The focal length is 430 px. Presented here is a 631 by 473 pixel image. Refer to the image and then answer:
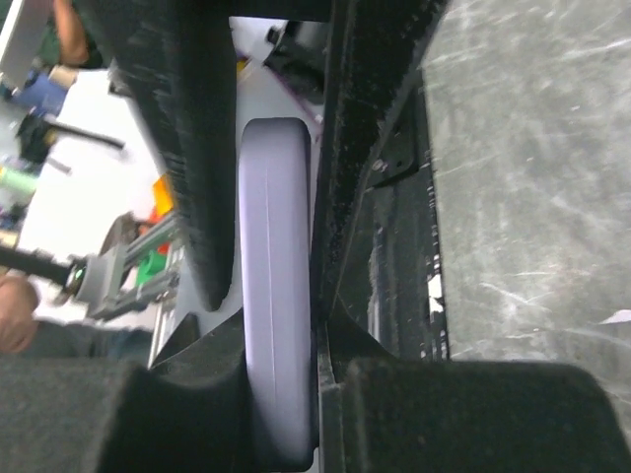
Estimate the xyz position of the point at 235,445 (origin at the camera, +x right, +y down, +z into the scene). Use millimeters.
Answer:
(-13, 33, 67)

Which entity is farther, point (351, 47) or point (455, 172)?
point (455, 172)

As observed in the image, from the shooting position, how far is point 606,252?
257mm

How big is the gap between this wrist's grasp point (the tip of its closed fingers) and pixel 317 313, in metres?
0.05

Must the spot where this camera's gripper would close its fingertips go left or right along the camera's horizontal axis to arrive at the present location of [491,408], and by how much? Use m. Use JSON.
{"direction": "right", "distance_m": 0.019}

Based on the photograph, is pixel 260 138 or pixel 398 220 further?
pixel 398 220

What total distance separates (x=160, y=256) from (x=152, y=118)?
0.82 metres

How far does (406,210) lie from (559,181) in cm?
12.9

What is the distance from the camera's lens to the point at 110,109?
8.465 feet

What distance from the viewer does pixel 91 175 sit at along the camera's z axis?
2402 millimetres

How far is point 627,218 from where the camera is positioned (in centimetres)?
25.4

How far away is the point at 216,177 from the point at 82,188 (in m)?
2.61

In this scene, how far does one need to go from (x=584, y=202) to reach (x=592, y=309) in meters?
0.07

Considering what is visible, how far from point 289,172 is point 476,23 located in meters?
0.40

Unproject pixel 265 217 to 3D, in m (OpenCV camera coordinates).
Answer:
(-0.009, -0.003, 0.075)

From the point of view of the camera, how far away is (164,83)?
69 mm

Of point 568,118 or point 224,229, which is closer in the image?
point 224,229

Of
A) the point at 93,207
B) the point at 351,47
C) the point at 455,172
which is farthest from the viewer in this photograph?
the point at 93,207

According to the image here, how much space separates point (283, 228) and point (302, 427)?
0.118ft

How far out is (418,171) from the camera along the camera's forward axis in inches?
15.38

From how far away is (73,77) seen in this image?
8.344ft

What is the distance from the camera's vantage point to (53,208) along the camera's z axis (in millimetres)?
2252

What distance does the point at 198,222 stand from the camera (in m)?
0.09

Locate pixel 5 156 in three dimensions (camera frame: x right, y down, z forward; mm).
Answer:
(-1732, -449, 2361)

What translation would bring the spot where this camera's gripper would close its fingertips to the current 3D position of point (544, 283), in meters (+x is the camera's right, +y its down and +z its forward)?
(0.156, 0.013, 0.130)

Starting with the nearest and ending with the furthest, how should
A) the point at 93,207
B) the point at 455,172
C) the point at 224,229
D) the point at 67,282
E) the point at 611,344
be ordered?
the point at 224,229, the point at 611,344, the point at 455,172, the point at 67,282, the point at 93,207

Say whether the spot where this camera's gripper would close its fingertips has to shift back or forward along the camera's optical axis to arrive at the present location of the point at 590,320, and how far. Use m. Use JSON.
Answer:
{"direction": "forward", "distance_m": 0.103}
